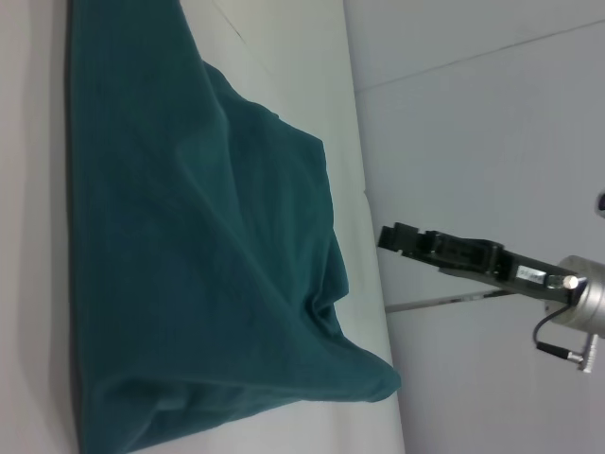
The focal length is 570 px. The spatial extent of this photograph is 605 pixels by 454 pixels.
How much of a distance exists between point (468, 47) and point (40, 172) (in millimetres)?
820

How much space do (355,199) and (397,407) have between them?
0.302 meters

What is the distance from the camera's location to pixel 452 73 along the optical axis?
3.026 feet

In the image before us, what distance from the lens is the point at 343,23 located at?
1.011m

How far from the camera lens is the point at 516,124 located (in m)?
0.861

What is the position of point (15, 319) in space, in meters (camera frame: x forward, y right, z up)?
(0.220, -0.106, -0.033)

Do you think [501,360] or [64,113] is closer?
[64,113]

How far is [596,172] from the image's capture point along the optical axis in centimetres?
80.0

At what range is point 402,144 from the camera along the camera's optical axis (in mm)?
929

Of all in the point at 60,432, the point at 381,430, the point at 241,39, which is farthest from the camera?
the point at 381,430

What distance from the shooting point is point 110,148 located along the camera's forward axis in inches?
11.05

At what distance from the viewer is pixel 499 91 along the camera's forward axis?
0.883 m

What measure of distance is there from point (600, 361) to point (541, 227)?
0.191m

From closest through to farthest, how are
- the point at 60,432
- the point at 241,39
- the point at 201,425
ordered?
the point at 60,432 → the point at 201,425 → the point at 241,39

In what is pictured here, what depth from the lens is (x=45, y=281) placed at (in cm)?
23.8

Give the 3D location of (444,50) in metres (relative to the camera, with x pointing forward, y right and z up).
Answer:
(0.938, 0.240, 0.292)

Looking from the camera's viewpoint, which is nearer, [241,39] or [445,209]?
[241,39]

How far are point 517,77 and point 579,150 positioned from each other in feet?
0.488

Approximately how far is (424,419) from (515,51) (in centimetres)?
56.7

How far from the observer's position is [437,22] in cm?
95.6

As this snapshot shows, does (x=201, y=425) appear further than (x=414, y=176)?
No

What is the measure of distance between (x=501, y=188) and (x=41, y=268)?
73.4cm

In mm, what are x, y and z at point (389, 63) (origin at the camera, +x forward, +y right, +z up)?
(975, 158, 282)
